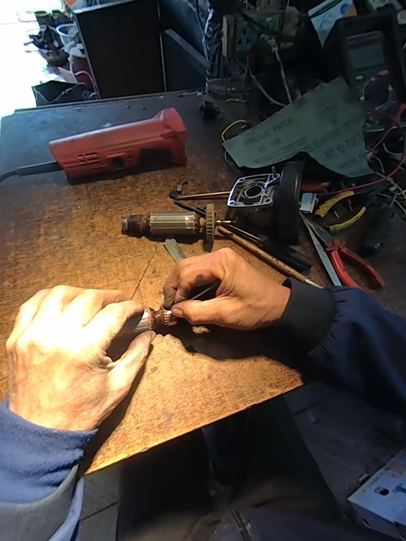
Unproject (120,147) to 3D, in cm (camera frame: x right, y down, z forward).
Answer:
(-12.5, -18.7, 36.8)

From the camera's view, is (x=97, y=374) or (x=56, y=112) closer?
(x=97, y=374)

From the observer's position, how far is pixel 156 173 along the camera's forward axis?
1.373 feet

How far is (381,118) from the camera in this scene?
0.447 metres

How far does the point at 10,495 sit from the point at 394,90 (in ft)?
2.497

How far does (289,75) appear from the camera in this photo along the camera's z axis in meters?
0.548

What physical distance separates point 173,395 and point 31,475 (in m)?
0.127

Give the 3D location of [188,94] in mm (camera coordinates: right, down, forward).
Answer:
(-35, -414, 569)

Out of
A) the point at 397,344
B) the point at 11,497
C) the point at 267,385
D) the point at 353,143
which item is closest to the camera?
the point at 11,497

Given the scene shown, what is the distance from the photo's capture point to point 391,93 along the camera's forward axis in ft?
1.527

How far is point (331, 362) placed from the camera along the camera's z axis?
23.3 centimetres

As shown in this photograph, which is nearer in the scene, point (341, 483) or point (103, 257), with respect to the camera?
point (103, 257)

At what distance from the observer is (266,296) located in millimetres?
240

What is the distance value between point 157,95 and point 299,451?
83.3 cm

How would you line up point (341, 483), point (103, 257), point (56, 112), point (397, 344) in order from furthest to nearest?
point (341, 483) → point (56, 112) → point (103, 257) → point (397, 344)

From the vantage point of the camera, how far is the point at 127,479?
1.521 feet

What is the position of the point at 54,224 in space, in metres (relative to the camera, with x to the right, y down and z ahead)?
(-0.215, -0.067, 0.351)

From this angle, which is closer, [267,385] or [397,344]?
[397,344]

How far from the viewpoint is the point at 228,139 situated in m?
0.467

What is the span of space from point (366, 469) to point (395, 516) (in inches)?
10.56

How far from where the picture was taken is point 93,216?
1.193ft

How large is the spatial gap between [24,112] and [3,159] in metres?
0.152

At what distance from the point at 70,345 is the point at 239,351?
0.181 metres
